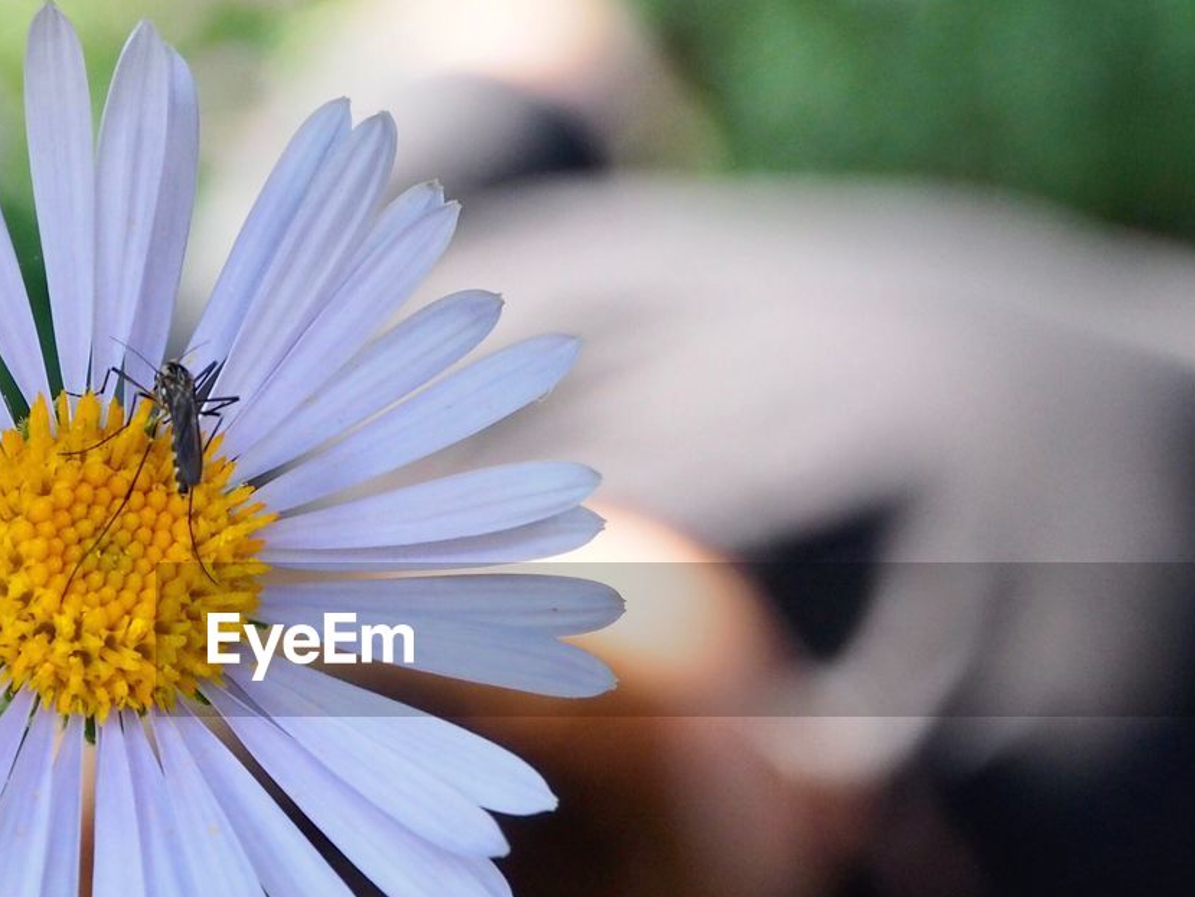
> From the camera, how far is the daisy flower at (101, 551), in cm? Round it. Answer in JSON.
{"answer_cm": 10}
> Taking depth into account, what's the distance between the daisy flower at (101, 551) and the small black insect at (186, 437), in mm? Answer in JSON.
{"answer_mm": 7}
